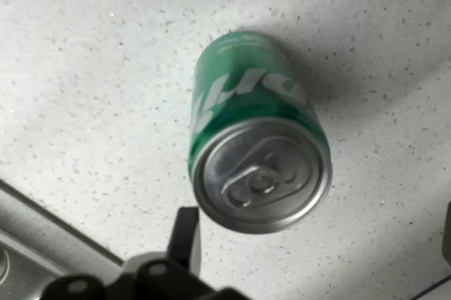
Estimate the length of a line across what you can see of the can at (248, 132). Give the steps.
Physical size ~ 5.0 cm
Edges: (190, 132), (323, 132)
Apparent size = 323 - 190 = 133 px
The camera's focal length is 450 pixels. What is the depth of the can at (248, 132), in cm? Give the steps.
Depth = focal length * physical size / apparent size = 450 * 5.0 / 133 = 16.9 cm
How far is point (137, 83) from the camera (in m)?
0.258
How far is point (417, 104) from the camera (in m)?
0.277
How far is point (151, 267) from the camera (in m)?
0.114
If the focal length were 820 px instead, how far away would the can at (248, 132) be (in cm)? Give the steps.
Depth = focal length * physical size / apparent size = 820 * 5.0 / 133 = 30.8 cm
